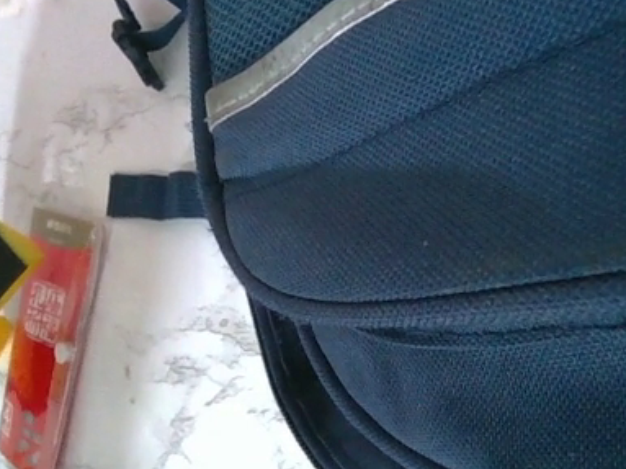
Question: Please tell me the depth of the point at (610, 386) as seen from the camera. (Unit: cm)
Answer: around 9.6 centimetres

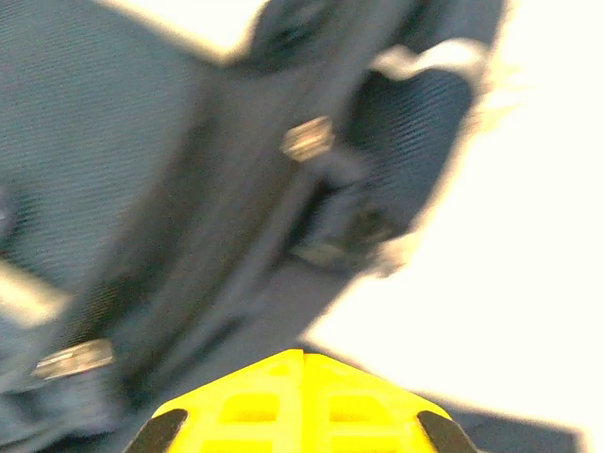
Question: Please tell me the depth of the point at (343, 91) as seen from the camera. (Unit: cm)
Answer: around 18.1 centimetres

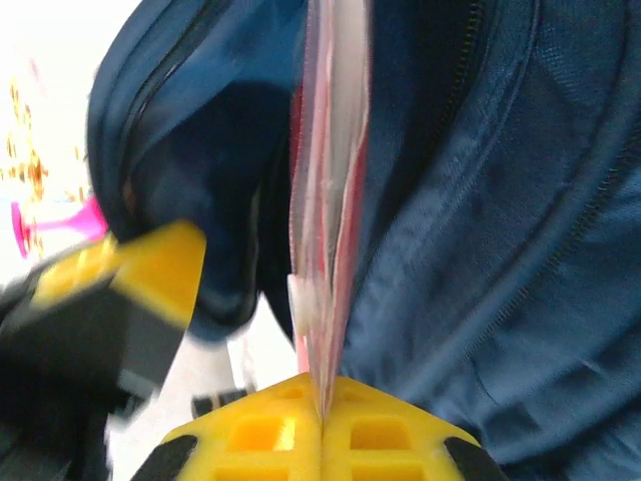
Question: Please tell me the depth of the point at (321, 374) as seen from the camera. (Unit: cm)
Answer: around 7.8 centimetres

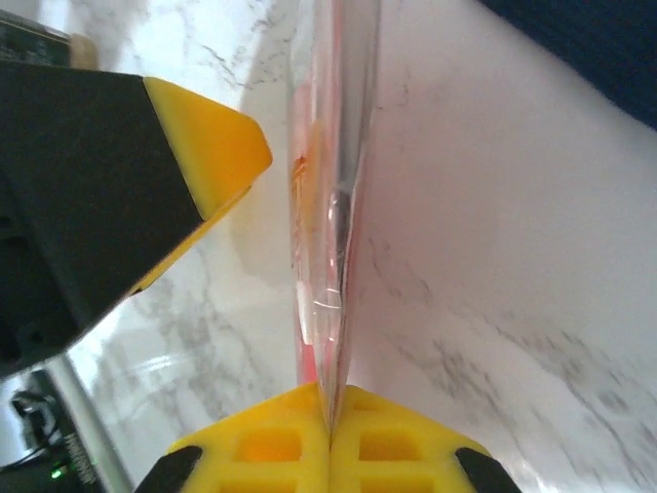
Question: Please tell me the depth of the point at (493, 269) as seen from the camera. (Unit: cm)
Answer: around 11.5 centimetres

